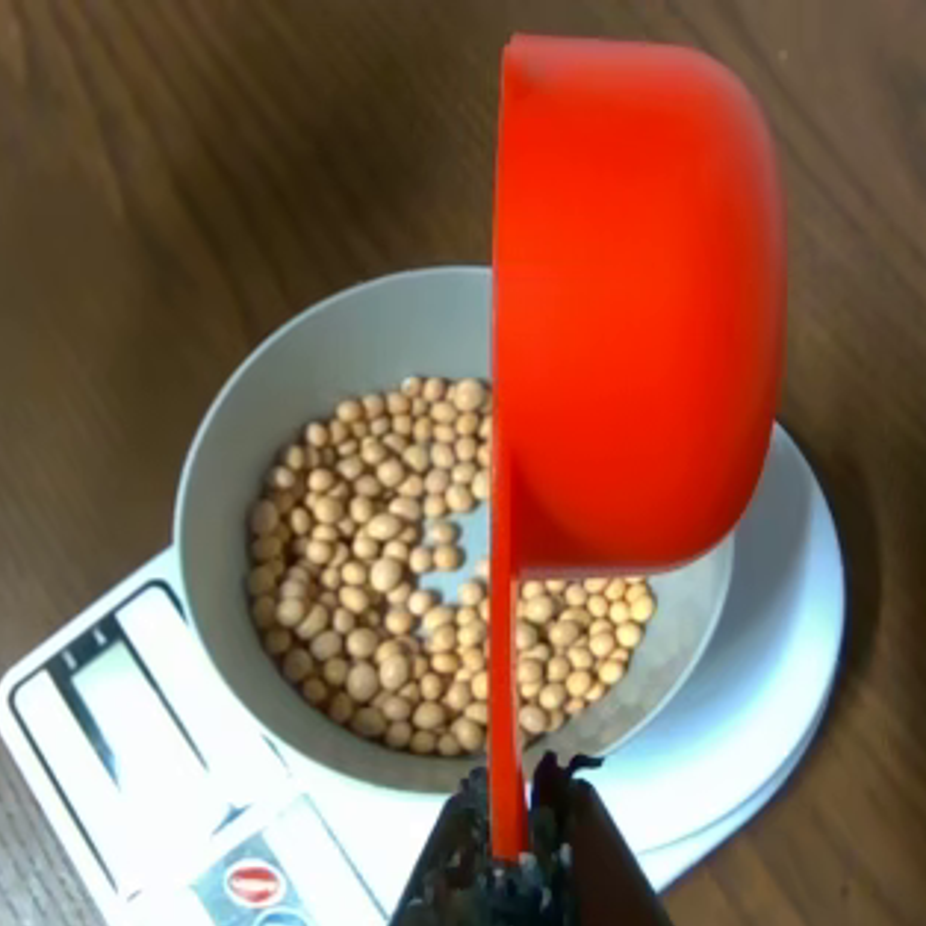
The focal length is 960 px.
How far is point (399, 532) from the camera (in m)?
0.237
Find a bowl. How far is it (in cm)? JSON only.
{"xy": [402, 325], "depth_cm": 23.1}
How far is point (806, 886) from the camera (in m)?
0.257
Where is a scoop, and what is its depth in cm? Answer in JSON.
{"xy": [638, 231], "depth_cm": 8.8}
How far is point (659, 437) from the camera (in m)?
0.093
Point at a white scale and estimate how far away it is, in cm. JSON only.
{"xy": [246, 853], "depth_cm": 24.7}
